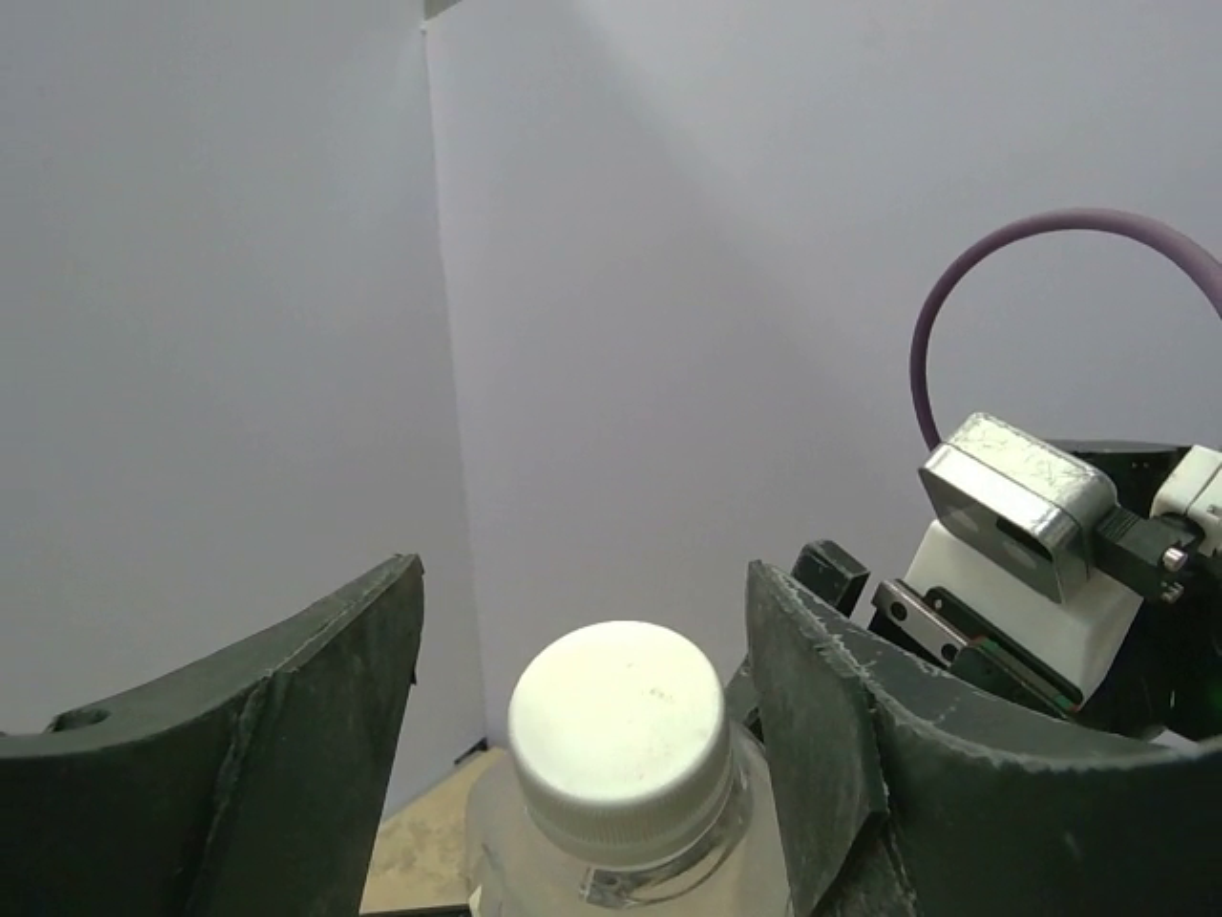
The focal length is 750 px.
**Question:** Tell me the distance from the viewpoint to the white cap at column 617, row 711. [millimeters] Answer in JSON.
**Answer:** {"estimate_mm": 128}

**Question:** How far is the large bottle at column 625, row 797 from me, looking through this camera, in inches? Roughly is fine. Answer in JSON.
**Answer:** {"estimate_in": 5}

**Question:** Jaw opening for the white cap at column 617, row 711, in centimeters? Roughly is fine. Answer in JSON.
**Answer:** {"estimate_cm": 4}

